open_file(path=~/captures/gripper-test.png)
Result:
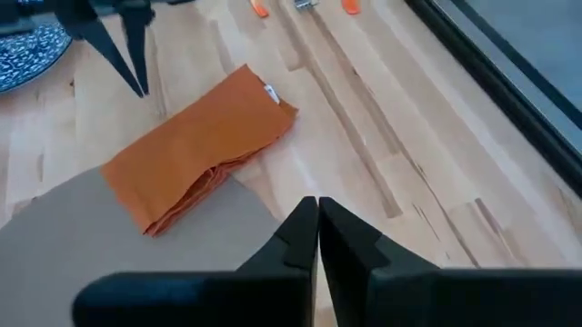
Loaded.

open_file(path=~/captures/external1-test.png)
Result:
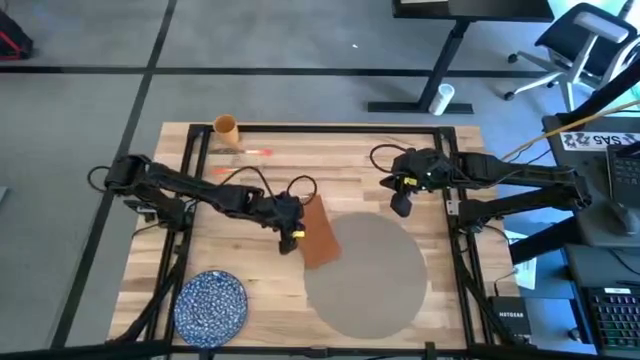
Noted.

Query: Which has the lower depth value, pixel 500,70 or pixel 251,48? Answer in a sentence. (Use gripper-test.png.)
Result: It looks like pixel 500,70 is nearer.
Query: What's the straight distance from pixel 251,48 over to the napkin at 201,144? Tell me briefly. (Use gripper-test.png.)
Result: roughly 18.4 centimeters
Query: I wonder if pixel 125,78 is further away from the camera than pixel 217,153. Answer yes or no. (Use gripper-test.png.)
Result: No
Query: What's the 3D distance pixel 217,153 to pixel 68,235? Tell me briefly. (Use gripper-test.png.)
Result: roughly 19.3 centimeters
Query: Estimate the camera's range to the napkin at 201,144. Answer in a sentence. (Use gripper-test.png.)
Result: That's 36.9 centimeters.
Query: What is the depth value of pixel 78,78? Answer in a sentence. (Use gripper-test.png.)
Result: It's roughly 45.0 centimeters from the lens.
